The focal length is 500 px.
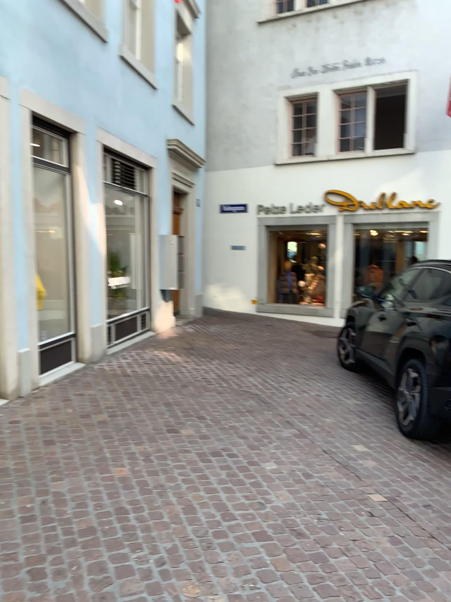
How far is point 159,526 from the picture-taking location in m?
2.62

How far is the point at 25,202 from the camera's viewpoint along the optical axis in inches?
177

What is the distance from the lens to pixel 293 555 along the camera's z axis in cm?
248

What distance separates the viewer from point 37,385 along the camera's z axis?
15.8ft

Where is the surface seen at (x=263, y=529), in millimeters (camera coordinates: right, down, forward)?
(197, 1234, 2688)

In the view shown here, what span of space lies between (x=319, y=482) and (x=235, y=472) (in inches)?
22.3

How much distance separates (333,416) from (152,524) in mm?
2538

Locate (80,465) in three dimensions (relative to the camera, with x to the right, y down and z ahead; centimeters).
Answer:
(-95, 107, 323)

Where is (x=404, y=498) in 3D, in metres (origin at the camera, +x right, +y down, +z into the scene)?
(1.14, 1.28, 3.22)

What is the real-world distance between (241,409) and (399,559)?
232cm

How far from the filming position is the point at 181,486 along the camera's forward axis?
307cm

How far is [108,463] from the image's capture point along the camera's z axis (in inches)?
130

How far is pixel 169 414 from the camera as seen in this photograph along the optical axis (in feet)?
14.4

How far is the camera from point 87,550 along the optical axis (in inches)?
93.3

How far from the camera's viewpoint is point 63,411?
4203 mm

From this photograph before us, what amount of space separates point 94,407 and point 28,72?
10.1 ft
